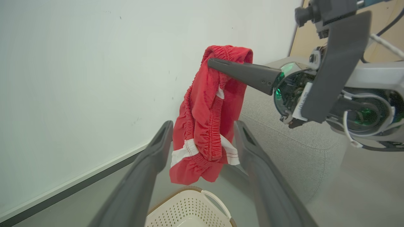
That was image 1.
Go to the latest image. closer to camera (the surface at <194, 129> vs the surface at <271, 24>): surface at <194, 129>
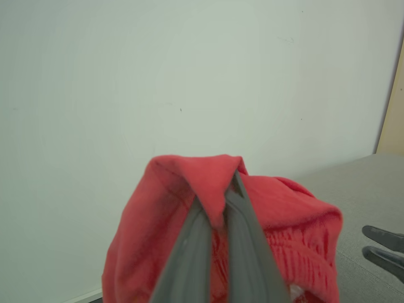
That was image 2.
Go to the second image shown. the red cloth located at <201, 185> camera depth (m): 0.08
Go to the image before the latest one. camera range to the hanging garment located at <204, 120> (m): 0.19
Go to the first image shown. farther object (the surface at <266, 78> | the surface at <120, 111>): surface at <120, 111>
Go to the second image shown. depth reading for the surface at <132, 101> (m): 0.53
